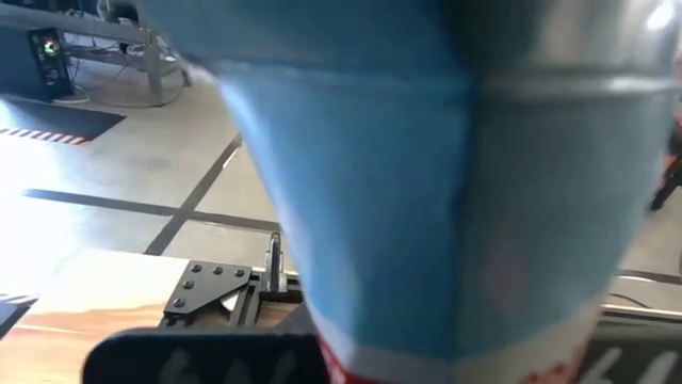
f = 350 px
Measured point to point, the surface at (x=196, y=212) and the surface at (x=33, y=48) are 167 cm apart.
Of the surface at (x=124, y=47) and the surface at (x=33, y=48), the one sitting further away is the surface at (x=124, y=47).
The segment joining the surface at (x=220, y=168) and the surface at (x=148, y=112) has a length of 88 cm.
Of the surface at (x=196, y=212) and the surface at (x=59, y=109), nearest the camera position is the surface at (x=196, y=212).
